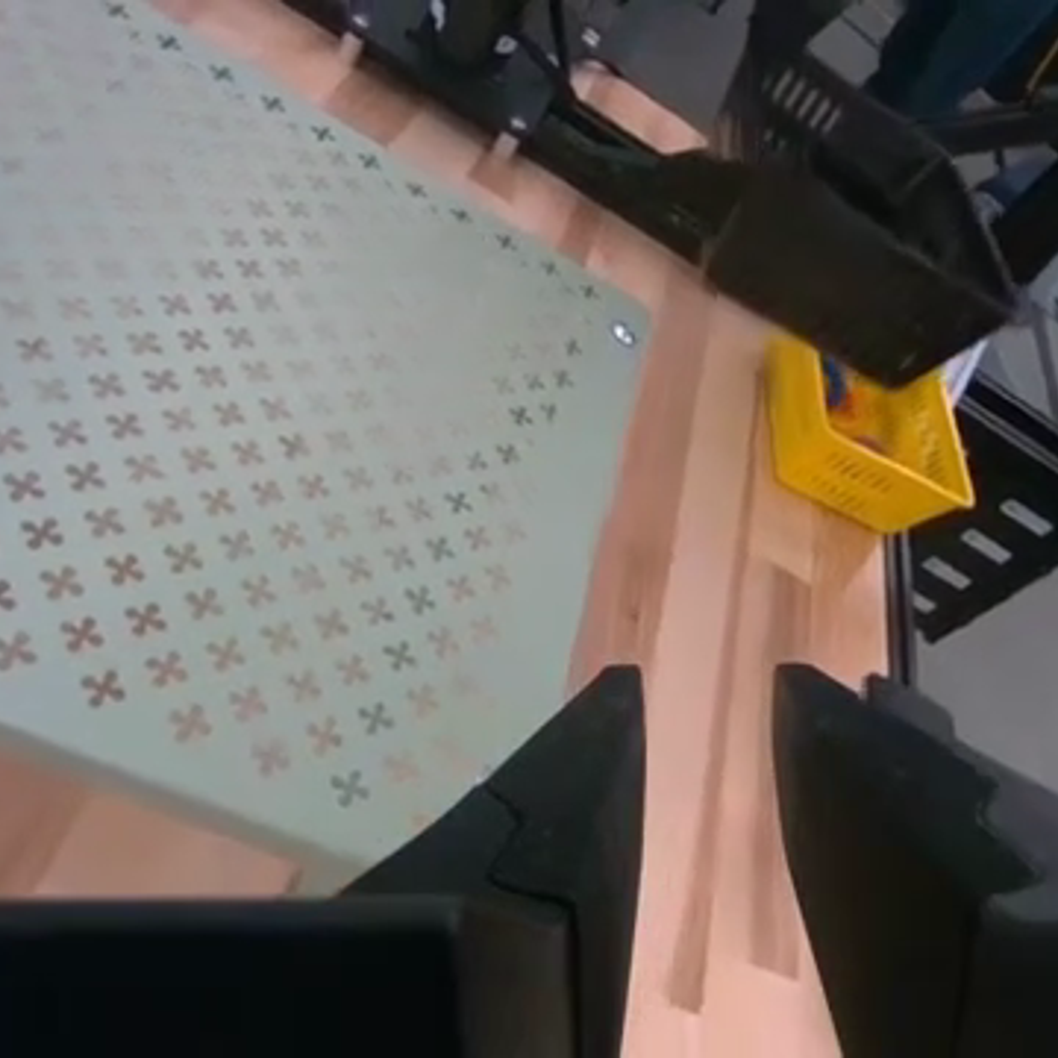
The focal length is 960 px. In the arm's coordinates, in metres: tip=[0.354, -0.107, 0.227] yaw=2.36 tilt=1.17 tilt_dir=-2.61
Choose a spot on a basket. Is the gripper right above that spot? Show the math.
Basket: at (859, 239)
Going straight down, the gripper lands at: (405, 962)
Gap right in the picture ~ 0.091 m
Gap up in the picture ~ 0.225 m
Picture right, in the arm's axes = (cos(yaw), sin(yaw)) = (cos(2.36), sin(2.36)) = (-0.710, 0.704)
Picture up, in the arm's axes = (-sin(yaw), cos(yaw)) = (-0.704, -0.710)
Move = gap right * picture right + gap up * picture up = 0.091 * (-0.710, 0.704) + 0.225 * (-0.704, -0.710) = (-0.223, -0.096) m
Goal = tip + move = (0.354, -0.107) + (-0.223, -0.096) = (0.131, -0.203) m
Length of the move = sqrt((-0.223)**2 + (-0.096)**2) = 0.243 m
Lined up (within 0.02 m)? 0.243 >= 0.02, so no
